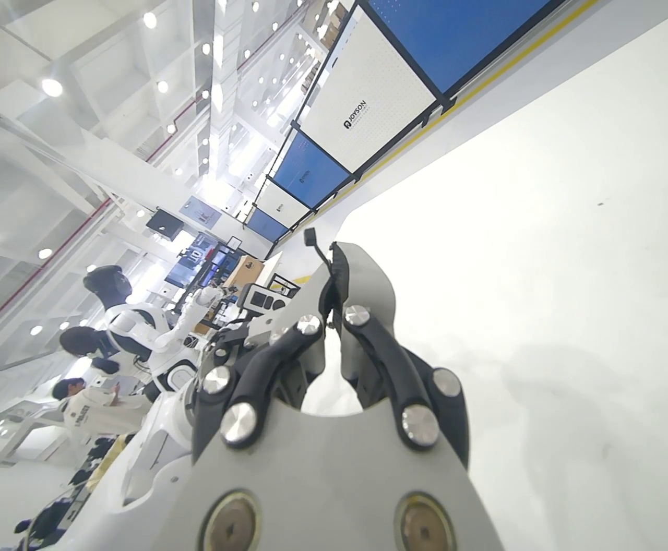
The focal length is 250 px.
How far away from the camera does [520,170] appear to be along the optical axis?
0.937 feet

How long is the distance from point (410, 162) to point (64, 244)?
6.739 metres

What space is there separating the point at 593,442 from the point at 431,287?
0.184 metres

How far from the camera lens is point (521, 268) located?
222 millimetres

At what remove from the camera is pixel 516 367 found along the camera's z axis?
0.184m

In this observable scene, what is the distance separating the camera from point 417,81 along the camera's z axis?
6.658 feet

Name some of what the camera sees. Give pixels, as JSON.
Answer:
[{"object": "zip tie", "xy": [318, 249]}]

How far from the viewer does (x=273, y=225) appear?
4.918 m

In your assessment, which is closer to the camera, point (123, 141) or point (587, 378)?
point (587, 378)

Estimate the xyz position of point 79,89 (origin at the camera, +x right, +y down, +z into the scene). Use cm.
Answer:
(-466.8, -310.1, 413.5)

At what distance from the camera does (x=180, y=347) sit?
4.468 feet

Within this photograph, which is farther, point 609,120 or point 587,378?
point 609,120

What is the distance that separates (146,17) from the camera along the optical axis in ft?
13.786

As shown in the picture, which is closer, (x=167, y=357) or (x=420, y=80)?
(x=167, y=357)

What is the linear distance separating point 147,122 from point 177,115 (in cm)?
64.4

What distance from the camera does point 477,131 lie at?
59.84 inches

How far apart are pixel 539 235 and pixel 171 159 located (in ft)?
23.598

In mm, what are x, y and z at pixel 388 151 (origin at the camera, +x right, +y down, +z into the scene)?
(584, -1268, 2678)
